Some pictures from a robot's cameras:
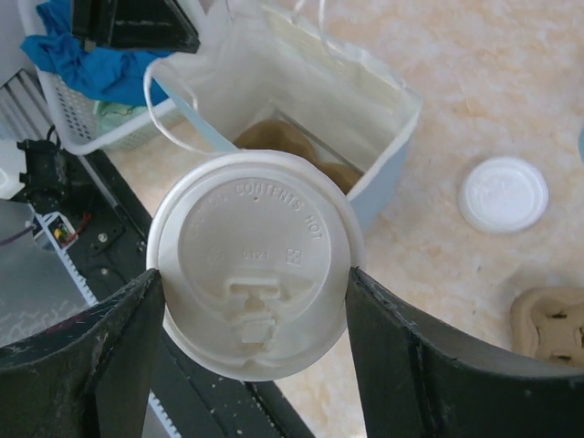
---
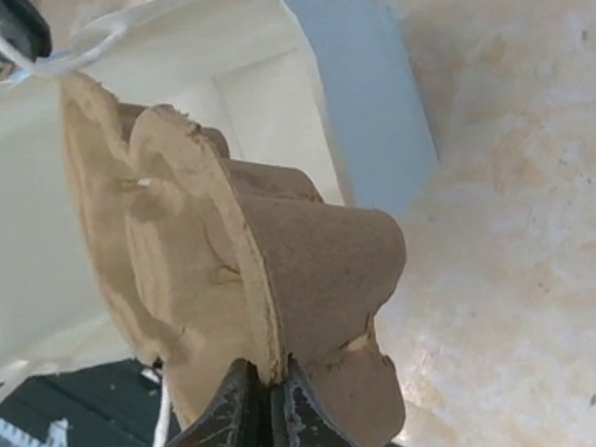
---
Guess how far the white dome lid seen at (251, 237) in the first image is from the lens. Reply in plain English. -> From where the picture was taken, the white dome lid seen at (251, 237) in the first image is about 0.144 metres away.
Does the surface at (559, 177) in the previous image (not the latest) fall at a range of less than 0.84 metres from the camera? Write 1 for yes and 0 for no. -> 1
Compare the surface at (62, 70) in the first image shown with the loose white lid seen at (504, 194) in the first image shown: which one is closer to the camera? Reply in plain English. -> Of the surface at (62, 70) in the first image shown and the loose white lid seen at (504, 194) in the first image shown, nearest the camera position is the loose white lid seen at (504, 194) in the first image shown.
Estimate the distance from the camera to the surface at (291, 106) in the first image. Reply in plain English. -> The picture puts the surface at (291, 106) in the first image at a depth of 0.500 metres.
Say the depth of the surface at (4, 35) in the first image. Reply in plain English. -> The surface at (4, 35) in the first image is at a depth of 0.654 metres.
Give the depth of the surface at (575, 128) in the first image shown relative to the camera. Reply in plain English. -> The surface at (575, 128) in the first image shown has a depth from the camera of 0.542 metres.
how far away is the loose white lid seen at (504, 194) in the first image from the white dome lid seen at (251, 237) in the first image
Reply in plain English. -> Taking depth into account, the white dome lid seen at (251, 237) in the first image and the loose white lid seen at (504, 194) in the first image are 0.450 metres apart.
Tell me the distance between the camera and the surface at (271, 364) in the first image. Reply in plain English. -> Looking through the camera, the surface at (271, 364) in the first image is about 0.153 metres away.
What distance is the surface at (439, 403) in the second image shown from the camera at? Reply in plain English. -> In camera coordinates, the surface at (439, 403) in the second image shown has a depth of 0.494 metres.
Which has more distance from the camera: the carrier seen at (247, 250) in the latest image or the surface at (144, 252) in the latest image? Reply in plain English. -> Between the surface at (144, 252) in the latest image and the carrier seen at (247, 250) in the latest image, the object deeper in the scene is the surface at (144, 252) in the latest image.
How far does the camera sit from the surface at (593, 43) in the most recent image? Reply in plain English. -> The depth of the surface at (593, 43) in the most recent image is 0.472 metres.
